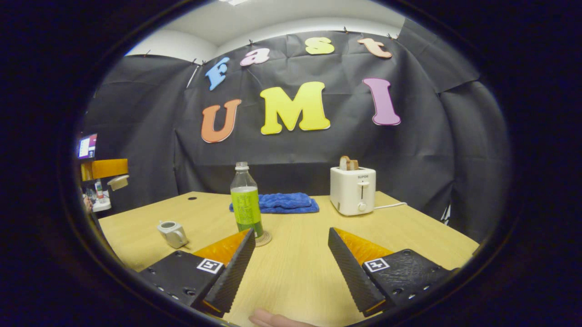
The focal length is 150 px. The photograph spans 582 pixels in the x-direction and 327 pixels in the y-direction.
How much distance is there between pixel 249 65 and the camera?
0.786 meters

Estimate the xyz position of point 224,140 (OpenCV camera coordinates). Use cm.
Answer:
(-41.5, -18.3, 80.0)

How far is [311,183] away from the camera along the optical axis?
693 mm

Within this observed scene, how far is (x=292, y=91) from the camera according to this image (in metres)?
0.709

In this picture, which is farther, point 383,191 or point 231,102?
point 231,102

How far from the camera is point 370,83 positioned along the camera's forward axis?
57.9 centimetres

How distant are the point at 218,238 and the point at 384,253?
0.377m

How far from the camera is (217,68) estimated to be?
852mm

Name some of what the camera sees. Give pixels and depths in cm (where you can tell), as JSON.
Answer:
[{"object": "clear plastic water bottle", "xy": [246, 199]}, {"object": "wooden worktop", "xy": [300, 267], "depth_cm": 21.2}, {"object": "small white ceramic teapot", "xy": [172, 232]}]

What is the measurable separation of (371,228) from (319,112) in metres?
0.606

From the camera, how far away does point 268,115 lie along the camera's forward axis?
0.739 m

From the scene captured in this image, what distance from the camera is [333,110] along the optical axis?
2.130 feet

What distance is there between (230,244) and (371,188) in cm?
42.7

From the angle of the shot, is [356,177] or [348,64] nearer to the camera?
[356,177]

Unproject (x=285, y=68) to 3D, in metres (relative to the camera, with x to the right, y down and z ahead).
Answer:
(-0.049, -0.713, 0.725)

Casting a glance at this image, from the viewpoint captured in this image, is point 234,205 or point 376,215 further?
point 376,215

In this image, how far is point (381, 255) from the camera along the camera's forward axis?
0.244 ft

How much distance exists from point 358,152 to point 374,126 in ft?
0.548
